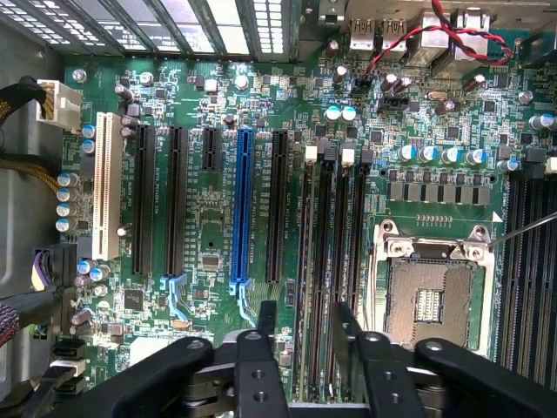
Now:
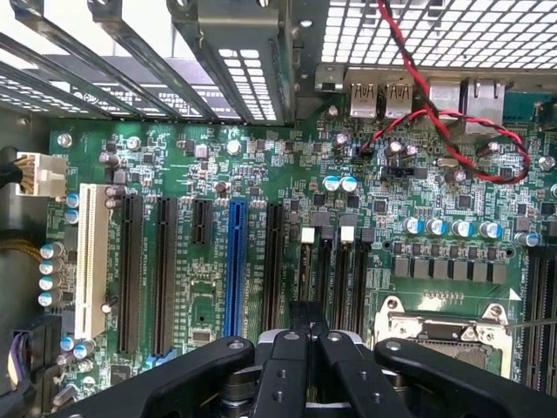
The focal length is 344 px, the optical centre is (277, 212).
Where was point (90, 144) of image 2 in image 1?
[104, 80]
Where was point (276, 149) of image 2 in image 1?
[280, 84]
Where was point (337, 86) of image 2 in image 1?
[339, 18]
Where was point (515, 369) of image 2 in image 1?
[497, 284]
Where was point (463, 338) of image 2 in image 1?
[451, 256]
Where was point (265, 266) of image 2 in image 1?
[270, 192]
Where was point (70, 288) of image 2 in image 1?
[85, 217]
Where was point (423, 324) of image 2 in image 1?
[416, 244]
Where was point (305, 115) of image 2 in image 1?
[307, 56]
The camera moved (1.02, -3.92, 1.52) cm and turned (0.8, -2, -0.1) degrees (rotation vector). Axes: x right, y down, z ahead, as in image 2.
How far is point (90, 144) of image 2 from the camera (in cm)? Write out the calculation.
Match in image 1: (104, 80)
Lens distortion: small
With the camera's turn undone = (104, 80) rotated by (-0.8, 2, 0.1) degrees = (120, 87)
Parallax in y = 87 - 144 = -57 px
Pixels from centre = 87 - 212 = -125 px
Depth = (focal length * move down - pixels from centre * move ahead) / parallax = (344 * (-3.92) - (-125) * 1.52) / (-57) = (-1348.48 - (-190)) / (-57) = -1158.48 / (-57) = 20.3 cm
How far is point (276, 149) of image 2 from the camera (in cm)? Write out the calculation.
Match in image 1: (280, 84)
Lens distortion: small
With the camera's turn undone = (280, 84) rotated by (-0.8, 2, 0.1) degrees = (292, 89)
Parallax in y = 89 - 149 = -60 px
Pixels from centre = 89 - 212 = -123 px
Depth = (focal length * move down - pixels from centre * move ahead) / parallax = (344 * (-3.92) - (-123) * 1.52) / (-60) = (-1348.48 - (-186.96)) / (-60) = -1161.52 / (-60) = 19.4 cm
